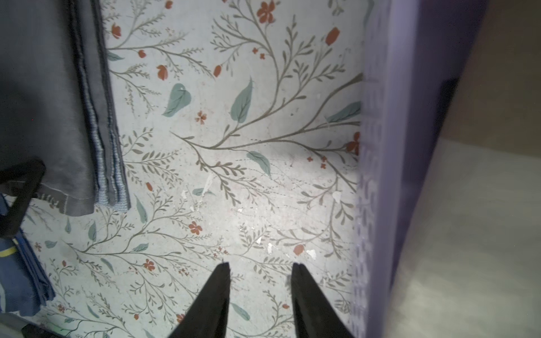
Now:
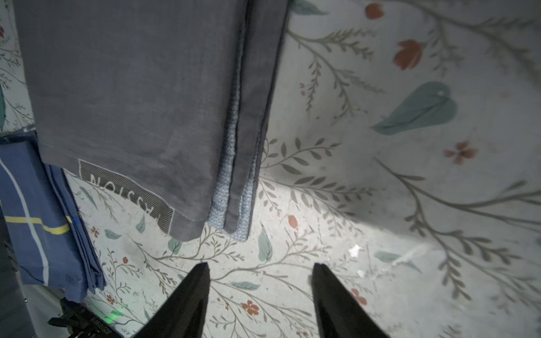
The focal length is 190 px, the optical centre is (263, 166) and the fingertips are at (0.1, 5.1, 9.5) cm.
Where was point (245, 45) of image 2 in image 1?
[87, 82]
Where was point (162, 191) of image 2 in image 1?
[60, 185]
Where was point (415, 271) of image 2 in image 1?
[213, 195]
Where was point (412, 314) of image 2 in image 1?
[223, 226]
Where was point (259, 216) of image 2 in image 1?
[132, 190]
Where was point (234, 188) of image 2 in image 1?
[108, 172]
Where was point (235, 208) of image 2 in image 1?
[111, 186]
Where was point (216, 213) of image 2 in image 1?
[100, 193]
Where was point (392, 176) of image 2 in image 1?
[181, 140]
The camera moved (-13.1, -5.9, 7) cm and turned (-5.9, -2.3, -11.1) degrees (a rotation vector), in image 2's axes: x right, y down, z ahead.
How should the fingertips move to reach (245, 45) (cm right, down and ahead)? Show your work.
In image 1: (87, 82)
Lens distortion: small
Without the rotation = (87, 82) rotated by (5.9, 2.3, 11.1) degrees = (112, 28)
Disparity in x = 112 - 245 = -133 px
Pixels from centre = 112 - 263 = -151 px
Depth = (focal length * move right - pixels from centre * move ahead) / disparity = (190 * (-13.1) - (-151) * 7) / (-133) = (-2489 - (-1057)) / (-133) = -1432 / (-133) = 10.8 cm
Right of the camera ≈ -1.0 cm
Down from the camera ≈ -6.4 cm
From the fingertips = (right, down, depth) - fingertips = (-1.0, -6.4, 10.8) - (0.1, 5.1, 9.5) = (-1.1, -11.5, 1.3) cm
Between the fingers? no
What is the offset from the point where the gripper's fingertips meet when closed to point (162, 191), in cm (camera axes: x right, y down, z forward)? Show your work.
In image 1: (60, 185)
Lens distortion: small
Without the rotation = (60, 185) rotated by (5.9, 2.3, 11.1) degrees = (77, 128)
Disparity in x = 77 - 162 = -85 px
Pixels from centre = 77 - 263 = -186 px
Depth = (focal length * move right - pixels from centre * move ahead) / disparity = (190 * (-13.1) - (-186) * 7) / (-85) = (-2489 - (-1302)) / (-85) = -1187 / (-85) = 14.0 cm
Right of the camera ≈ -7.5 cm
Down from the camera ≈ 1.7 cm
From the fingertips = (right, down, depth) - fingertips = (-7.5, 1.7, 14.0) - (0.1, 5.1, 9.5) = (-7.6, -3.4, 4.5) cm
Between the fingers? no
